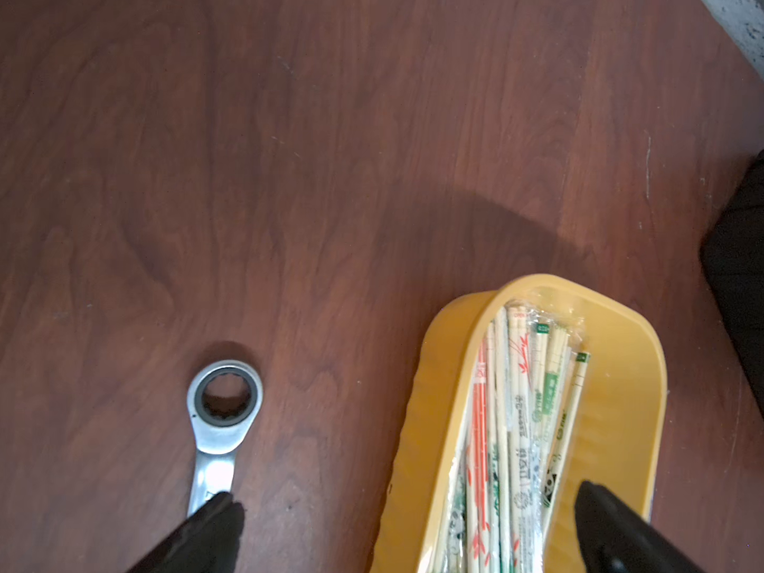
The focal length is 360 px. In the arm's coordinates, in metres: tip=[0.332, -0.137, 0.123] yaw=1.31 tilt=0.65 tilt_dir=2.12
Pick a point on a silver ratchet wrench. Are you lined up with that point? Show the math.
Silver ratchet wrench: pixel (218, 432)
Spot straight below the gripper: (321, 390)
Offset right in the picture ≈ -0.049 m
Offset up in the picture ≈ -0.009 m
Picture right, in the arm's axes = (cos(yaw), sin(yaw)) = (cos(1.31), sin(1.31)) = (0.258, 0.966)
Picture up, in the arm's axes = (-sin(yaw), cos(yaw)) = (-0.966, 0.258)
Move = offset right × picture right + offset up × picture up = -0.049 × (0.258, 0.966) + (-0.009) × (-0.966, 0.258) = (-0.004, -0.050) m
New position = tip + move = (0.332, -0.137) + (-0.004, -0.050) = (0.328, -0.187) m
Distance to move = √((-0.004)² + (-0.050)²) = 0.050 m
Lined up (within 0.02 m)? 0.050 ≥ 0.02, so no
